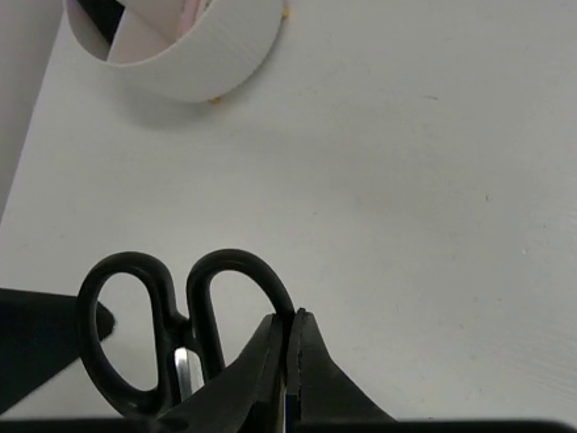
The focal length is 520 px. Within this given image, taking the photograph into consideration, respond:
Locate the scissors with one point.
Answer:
(150, 320)

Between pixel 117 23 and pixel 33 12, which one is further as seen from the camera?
pixel 33 12

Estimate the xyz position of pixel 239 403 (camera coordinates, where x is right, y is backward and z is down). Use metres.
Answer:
(-0.008, -0.082, 0.030)

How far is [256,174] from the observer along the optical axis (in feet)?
1.36

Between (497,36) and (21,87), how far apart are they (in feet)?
1.55

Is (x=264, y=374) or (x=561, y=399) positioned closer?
(x=264, y=374)

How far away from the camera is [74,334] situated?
17.8cm

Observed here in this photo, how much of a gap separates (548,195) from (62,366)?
0.935ft

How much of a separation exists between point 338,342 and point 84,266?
0.25 meters

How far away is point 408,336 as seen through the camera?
1.111ft

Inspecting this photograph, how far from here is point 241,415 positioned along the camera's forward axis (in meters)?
0.07

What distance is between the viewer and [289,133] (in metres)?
0.41

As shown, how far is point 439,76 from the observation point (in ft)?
1.19

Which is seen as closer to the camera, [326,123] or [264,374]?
[264,374]

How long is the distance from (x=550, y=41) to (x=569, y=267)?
0.482ft

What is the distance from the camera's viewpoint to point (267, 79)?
42.6 centimetres

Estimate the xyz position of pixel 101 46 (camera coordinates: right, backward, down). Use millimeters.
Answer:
(-137, -398, -125)

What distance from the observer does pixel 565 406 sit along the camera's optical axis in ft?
0.95
